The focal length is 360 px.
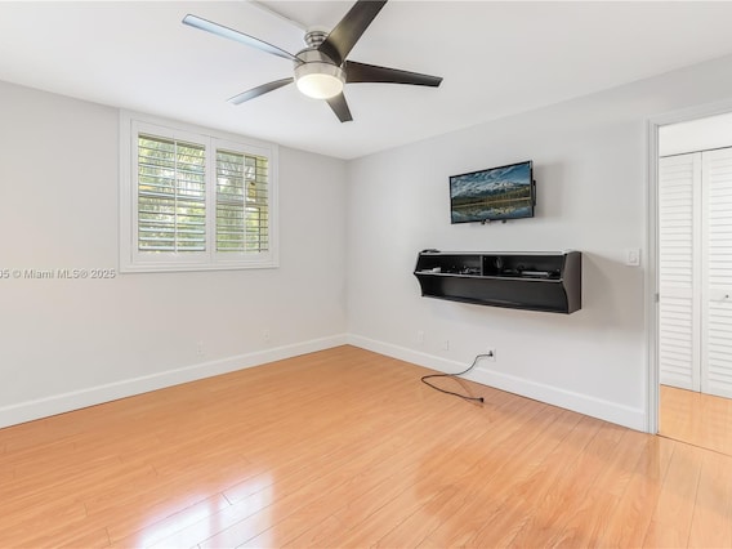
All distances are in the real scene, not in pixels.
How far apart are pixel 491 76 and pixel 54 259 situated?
12.1 ft

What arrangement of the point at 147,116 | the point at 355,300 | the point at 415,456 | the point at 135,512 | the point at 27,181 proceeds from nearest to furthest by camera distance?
the point at 135,512, the point at 415,456, the point at 27,181, the point at 147,116, the point at 355,300

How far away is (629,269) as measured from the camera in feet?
8.73

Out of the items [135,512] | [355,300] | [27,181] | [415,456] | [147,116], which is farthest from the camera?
[355,300]

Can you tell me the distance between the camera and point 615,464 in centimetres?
220

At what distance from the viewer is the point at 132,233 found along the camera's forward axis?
324cm

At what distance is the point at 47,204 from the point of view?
2.83m

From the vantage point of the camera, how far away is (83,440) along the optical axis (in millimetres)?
2475

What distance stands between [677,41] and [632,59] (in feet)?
0.77

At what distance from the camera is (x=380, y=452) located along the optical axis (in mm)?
2342

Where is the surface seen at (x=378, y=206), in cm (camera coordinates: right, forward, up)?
(16, 458, 87)

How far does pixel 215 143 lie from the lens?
374 centimetres

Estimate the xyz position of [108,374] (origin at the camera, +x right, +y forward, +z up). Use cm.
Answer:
(-227, 313, -88)

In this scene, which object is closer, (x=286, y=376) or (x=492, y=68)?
(x=492, y=68)

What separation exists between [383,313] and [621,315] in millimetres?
2523

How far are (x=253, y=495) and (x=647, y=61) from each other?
3.61 meters

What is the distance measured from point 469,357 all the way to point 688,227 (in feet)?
7.60

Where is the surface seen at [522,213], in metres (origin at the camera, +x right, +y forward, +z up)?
(1.35, 3.10, 0.53)

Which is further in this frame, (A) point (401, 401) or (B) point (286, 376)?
(B) point (286, 376)

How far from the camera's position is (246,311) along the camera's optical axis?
407 centimetres

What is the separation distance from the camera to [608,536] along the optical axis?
1.65 m

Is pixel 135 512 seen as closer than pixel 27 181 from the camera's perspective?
Yes

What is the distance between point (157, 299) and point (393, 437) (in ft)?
8.34
